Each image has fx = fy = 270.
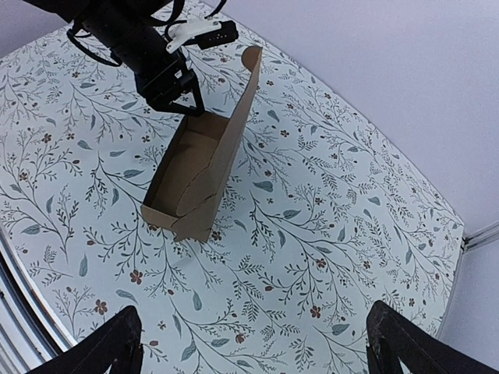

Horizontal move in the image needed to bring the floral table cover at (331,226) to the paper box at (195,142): left.
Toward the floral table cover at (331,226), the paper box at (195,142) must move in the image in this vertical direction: down.
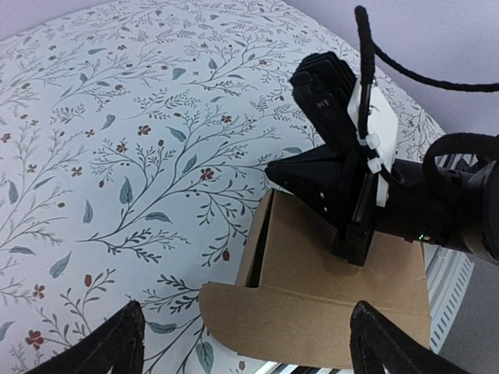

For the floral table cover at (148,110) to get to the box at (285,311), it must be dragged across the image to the right.
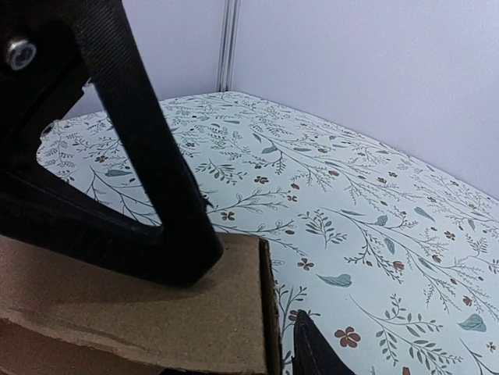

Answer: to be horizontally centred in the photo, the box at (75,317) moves right.
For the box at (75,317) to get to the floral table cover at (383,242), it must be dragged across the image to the right.
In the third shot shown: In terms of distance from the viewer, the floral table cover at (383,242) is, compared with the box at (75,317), farther.
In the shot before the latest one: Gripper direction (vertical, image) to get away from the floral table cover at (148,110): down.
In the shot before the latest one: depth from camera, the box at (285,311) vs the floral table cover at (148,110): closer
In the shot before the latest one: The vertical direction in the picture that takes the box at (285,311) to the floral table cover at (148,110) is up.
